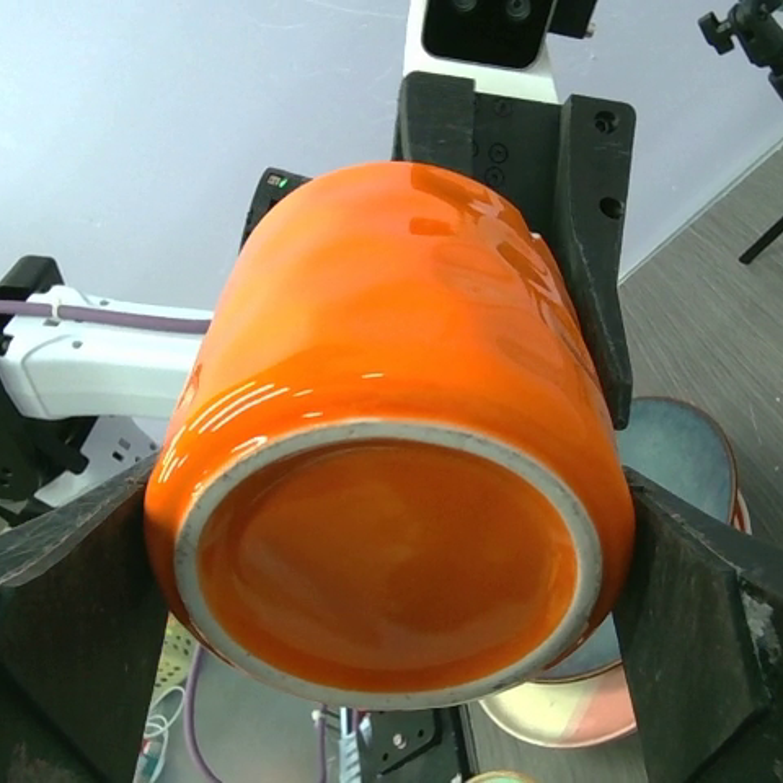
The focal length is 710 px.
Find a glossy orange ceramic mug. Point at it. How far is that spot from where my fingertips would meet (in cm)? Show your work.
Where the fingertips would meet: pixel (393, 473), depth ≈ 14.9 cm
Glossy orange ceramic mug: pixel (392, 514), depth ≈ 11.1 cm
Forward = object depth − fingertip depth = 11.1 − 14.9 = -3.8 cm
Right of the fingertips ≈ 0.1 cm
Down from the fingertips ≈ 0.2 cm
Total distance = √(forward² + right² + down²) = √((-3.8)² + 0.1² + 0.2²) = 3.8 cm
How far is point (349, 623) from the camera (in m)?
0.12
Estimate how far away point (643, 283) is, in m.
0.68
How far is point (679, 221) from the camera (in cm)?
69.8
